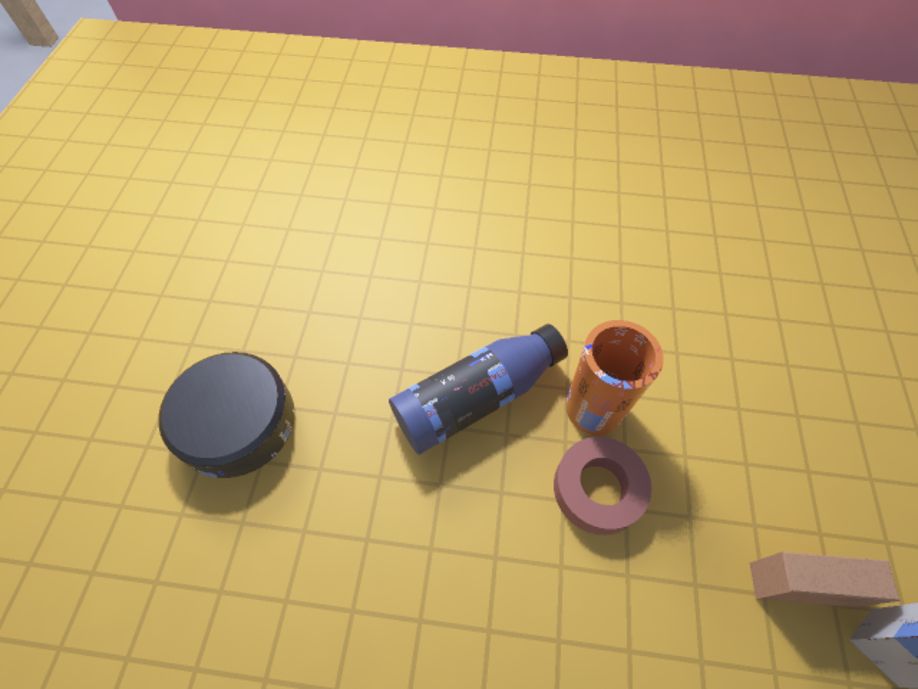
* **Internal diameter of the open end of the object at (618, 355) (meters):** 0.039
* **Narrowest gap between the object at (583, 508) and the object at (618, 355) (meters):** 0.008
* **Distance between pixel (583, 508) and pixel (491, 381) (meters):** 0.102
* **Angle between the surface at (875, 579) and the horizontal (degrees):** 0
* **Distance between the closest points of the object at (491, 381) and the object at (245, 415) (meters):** 0.071
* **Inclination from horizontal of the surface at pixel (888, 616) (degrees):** 90
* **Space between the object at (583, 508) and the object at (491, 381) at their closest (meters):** 0.050
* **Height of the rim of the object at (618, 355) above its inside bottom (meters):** 0.076
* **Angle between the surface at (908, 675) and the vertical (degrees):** 0
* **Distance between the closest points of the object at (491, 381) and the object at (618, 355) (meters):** 0.016
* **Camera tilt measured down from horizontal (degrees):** 60
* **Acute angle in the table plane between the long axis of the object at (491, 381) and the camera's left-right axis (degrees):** 32
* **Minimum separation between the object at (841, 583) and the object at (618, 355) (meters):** 0.117
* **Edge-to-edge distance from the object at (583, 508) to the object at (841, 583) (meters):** 0.073
